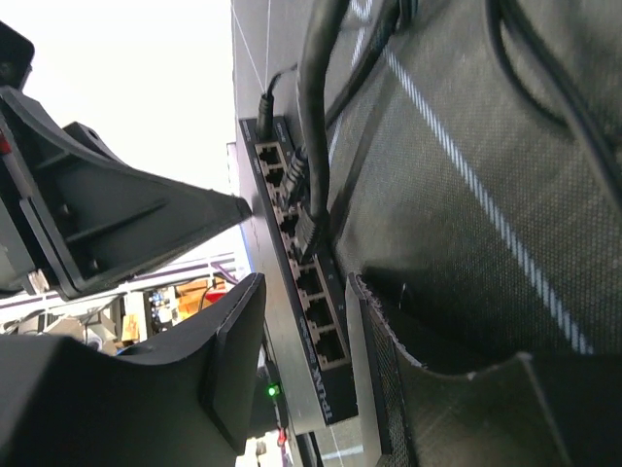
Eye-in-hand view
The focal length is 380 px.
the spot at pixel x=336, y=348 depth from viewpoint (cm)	15.3
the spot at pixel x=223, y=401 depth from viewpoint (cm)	7.7
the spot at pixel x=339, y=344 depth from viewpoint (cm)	15.3
